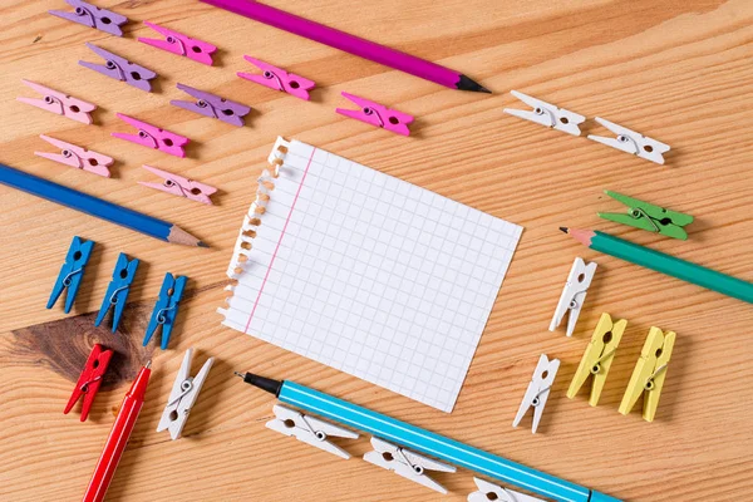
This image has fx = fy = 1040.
How wide is the white graph paper note at [367, 274] from the gripper's point of view? Use a full sentence.
The estimated width of the white graph paper note at [367, 274] is 81 millimetres.

How long is the white clothespin at [405, 463], as best you can tell? Use a full sentence.
Based on the photo, the length of the white clothespin at [405, 463] is estimated at 26 millimetres.

In the real world, how long is the yellow clothespin at [598, 357]? Use a full sentence.
Lengthwise, the yellow clothespin at [598, 357] comes in at around 28 millimetres.

In the real world, how wide is the white clothespin at [405, 463]? Use a full sentence.
The real-world width of the white clothespin at [405, 463] is close to 8 millimetres.

